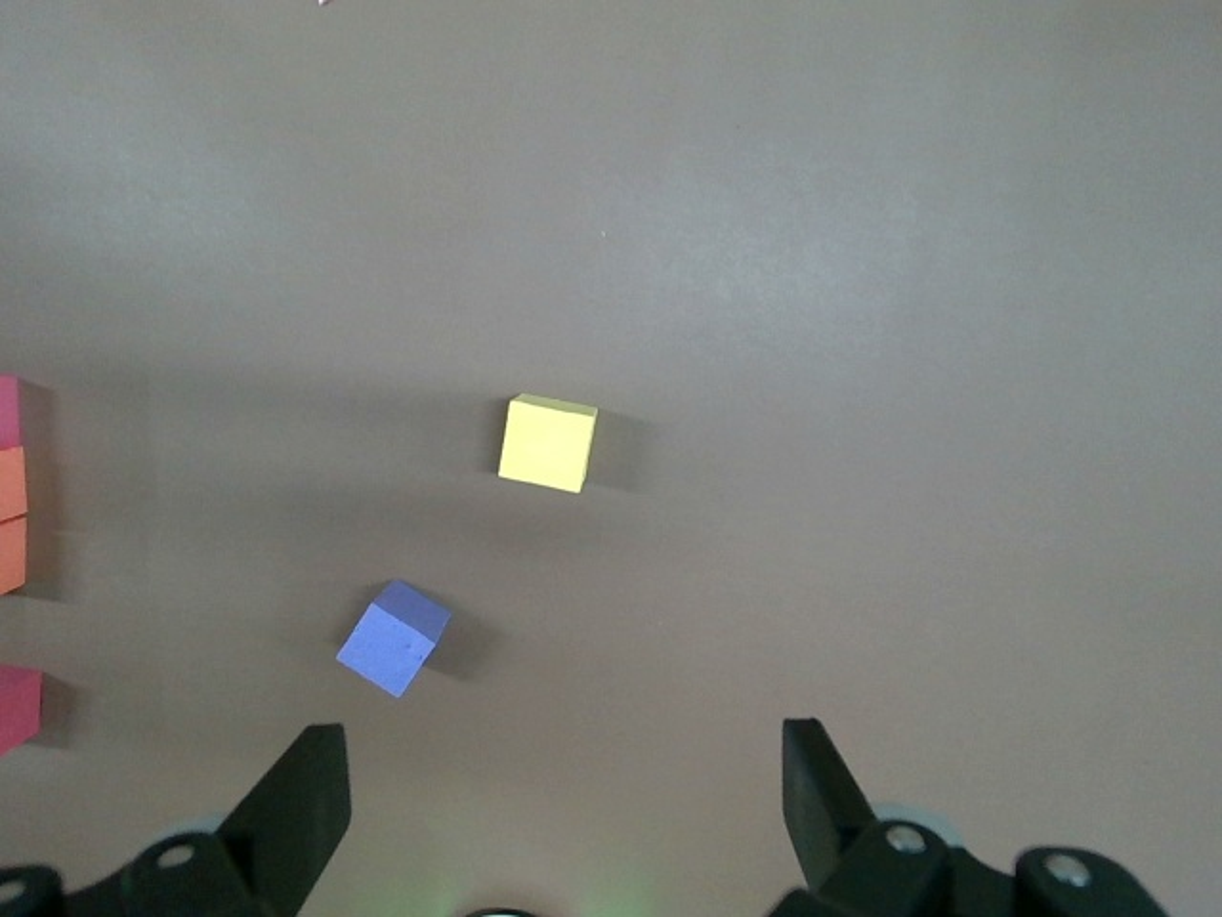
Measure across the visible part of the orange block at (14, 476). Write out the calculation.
Physical size ≈ 5.7 cm
Opposite edges: (14, 449), (14, 516)
Size in the image = 516 − 449 = 67 px
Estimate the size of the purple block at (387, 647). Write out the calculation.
Physical size ≈ 8.0 cm
Opposite edges: (367, 679), (422, 594)
Size in the image = √((422 − 367)² + (679 − 594)²) = 101 px
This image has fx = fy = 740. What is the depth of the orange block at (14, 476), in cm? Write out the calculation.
Distance from the camera = focal length × physical size / size in the image = 740 × 5.7 / 67 = 63.0 cm
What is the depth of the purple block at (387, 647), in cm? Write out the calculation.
Distance from the camera = focal length × physical size / size in the image = 740 × 8.0 / 101 = 58.6 cm
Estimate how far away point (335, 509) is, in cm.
62.8
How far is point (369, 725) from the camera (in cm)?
66.6
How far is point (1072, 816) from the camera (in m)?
0.664
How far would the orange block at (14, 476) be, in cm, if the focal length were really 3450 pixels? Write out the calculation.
Distance from the camera = focal length × physical size / size in the image = 3450 × 5.7 / 67 = 293.5 cm
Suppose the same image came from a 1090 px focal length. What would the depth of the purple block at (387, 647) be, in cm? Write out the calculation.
Distance from the camera = focal length × physical size / size in the image = 1090 × 8.0 / 101 = 86.3 cm
